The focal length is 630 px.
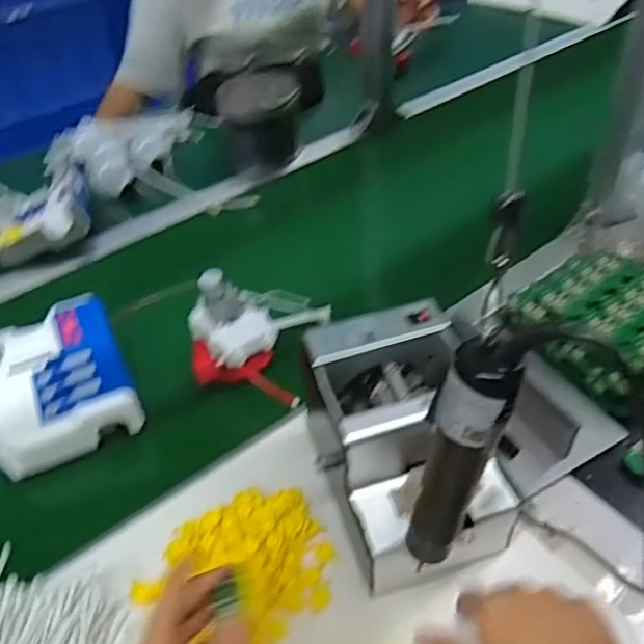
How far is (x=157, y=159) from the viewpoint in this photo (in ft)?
3.316

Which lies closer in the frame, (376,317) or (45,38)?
(376,317)

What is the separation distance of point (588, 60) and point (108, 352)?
108.0 cm

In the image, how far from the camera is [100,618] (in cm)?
50.1

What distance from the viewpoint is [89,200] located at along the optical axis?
37.82 inches

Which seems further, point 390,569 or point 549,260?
point 549,260

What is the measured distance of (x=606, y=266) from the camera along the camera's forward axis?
70.1cm

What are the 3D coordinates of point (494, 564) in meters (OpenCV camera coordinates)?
(0.143, 0.201, 0.526)

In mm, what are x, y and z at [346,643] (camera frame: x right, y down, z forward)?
(19, 249, 491)

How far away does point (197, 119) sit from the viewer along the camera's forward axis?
3.859ft

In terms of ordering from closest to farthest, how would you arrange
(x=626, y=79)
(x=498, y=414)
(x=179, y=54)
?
1. (x=498, y=414)
2. (x=626, y=79)
3. (x=179, y=54)

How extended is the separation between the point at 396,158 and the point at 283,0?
1.493 ft

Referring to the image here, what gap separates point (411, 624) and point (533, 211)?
1.174m

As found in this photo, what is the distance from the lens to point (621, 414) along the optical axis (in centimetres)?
62.7

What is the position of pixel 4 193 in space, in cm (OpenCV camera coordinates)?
(-46.6, -18.8, 93.0)

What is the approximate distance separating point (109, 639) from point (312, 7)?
126.2cm

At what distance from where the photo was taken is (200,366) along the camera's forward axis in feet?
2.168

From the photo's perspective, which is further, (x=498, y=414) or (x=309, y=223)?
(x=309, y=223)

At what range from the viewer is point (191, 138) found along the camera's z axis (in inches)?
43.92

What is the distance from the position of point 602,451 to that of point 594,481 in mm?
31

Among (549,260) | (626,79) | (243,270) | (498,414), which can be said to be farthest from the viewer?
(243,270)

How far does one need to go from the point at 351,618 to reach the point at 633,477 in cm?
30.6

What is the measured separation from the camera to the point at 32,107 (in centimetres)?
198.1
